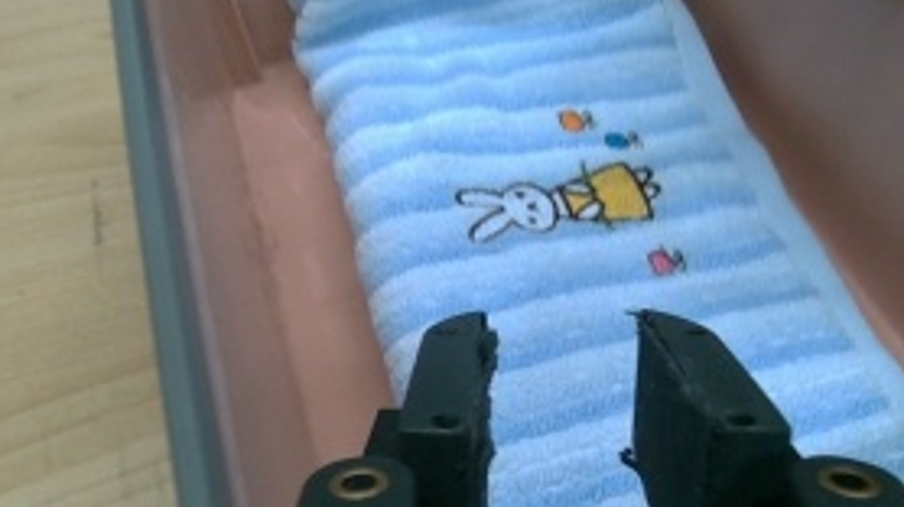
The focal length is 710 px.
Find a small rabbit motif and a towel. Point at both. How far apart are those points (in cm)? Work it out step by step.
Small rabbit motif: pixel (609, 196), depth ≈ 21.2 cm
Towel: pixel (564, 199), depth ≈ 20.9 cm
Offset in the image plane ≈ 1.4 cm
Depth offset = 21.2 - 20.9 = 0.3 cm
Distance = √(offset in the image plane² + depth offset²) = √(1.4² + 0.3²) = 1.4 cm
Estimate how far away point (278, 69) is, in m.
0.27
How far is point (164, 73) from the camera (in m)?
0.14
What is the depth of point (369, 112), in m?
0.22
